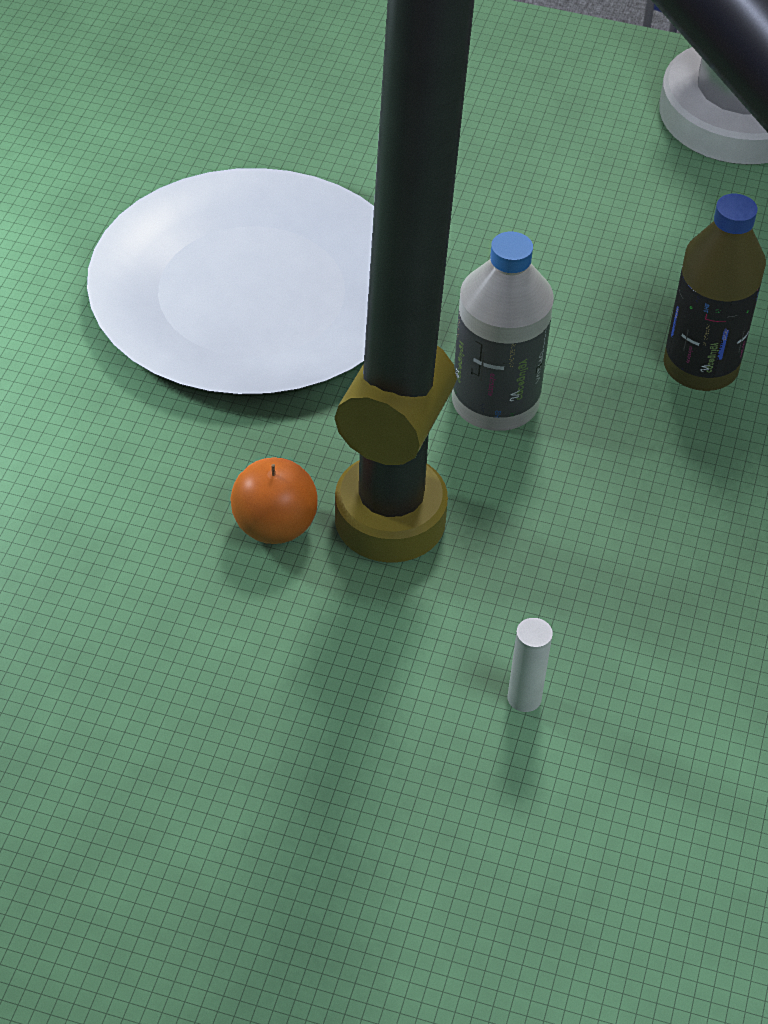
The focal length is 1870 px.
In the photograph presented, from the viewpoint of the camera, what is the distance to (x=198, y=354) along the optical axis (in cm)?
148.1

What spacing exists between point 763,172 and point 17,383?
26.77 inches

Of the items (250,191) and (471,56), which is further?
(471,56)

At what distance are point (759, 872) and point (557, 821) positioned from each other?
0.438ft

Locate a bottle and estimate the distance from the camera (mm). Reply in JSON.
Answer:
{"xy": [716, 298], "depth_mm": 1406}

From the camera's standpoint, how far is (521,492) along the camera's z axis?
141.0cm

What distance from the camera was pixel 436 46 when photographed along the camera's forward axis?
102.7cm

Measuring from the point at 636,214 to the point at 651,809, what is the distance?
590 millimetres

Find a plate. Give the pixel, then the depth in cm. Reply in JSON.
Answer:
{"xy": [238, 280], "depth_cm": 154.1}

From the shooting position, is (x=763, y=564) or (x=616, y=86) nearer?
(x=763, y=564)

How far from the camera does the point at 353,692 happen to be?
129.0 centimetres

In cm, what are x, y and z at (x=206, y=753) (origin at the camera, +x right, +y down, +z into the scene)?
(-11.9, 16.2, 125.5)

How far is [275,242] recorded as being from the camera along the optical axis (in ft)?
5.16

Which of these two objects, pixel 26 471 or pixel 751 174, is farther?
pixel 751 174

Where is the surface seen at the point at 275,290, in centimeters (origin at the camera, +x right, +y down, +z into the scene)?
(-8.9, -18.2, 153.5)

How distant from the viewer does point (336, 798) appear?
123.6cm

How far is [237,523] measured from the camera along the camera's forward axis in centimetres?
135.5

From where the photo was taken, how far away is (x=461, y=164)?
1649mm

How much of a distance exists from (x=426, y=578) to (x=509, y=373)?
170 mm
